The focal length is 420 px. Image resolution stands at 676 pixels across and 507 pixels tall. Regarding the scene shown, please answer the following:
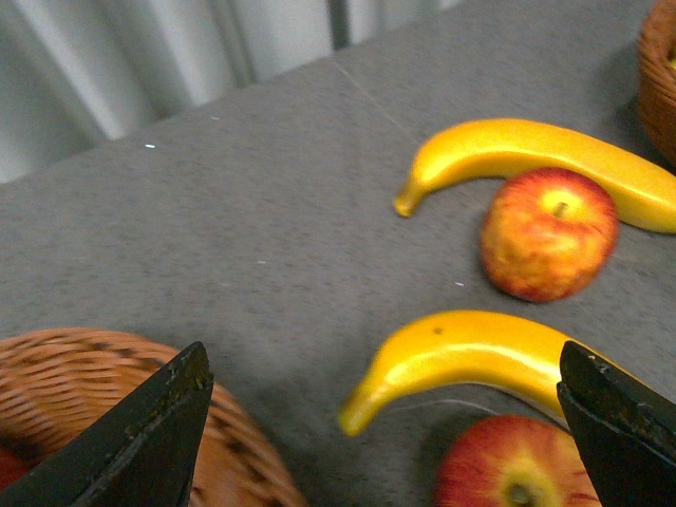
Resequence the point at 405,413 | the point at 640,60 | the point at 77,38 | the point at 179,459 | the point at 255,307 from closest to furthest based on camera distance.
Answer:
1. the point at 179,459
2. the point at 405,413
3. the point at 255,307
4. the point at 640,60
5. the point at 77,38

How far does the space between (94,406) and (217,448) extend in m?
0.081

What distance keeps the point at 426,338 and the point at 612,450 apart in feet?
0.451

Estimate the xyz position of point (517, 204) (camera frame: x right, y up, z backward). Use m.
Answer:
(0.096, 0.030, -0.224)

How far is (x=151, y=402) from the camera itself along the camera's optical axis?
0.245ft

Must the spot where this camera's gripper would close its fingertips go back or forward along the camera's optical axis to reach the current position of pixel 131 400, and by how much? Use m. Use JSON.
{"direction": "back", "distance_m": 0.027}

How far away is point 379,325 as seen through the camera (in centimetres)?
26.1

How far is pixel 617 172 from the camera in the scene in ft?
0.884

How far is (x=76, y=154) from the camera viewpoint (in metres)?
0.407

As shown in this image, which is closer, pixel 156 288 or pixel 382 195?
pixel 156 288

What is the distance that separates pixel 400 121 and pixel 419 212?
0.348 ft

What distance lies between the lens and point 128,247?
312mm

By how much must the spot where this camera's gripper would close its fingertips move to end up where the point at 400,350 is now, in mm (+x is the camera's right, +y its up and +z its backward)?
(24, -25, -118)

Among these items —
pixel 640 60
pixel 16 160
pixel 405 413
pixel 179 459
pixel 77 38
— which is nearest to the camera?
pixel 179 459

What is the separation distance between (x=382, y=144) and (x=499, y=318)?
19.3 cm

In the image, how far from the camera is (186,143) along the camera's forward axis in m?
0.381

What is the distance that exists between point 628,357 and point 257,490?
0.215m

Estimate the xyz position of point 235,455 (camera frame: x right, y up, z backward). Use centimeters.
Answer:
(-4.0, -7.6, -16.3)

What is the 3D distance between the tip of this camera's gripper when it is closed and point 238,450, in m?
0.093

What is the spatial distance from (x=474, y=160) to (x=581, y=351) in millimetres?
228

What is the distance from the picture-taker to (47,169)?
0.378 metres

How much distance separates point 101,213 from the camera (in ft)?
1.102

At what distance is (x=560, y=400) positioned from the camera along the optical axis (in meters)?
0.097

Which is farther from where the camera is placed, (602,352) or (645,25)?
(645,25)

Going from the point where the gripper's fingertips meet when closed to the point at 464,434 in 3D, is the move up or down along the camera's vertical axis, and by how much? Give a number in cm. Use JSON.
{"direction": "down", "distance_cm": 5.2}

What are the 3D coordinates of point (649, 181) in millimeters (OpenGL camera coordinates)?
(197, 50, -264)
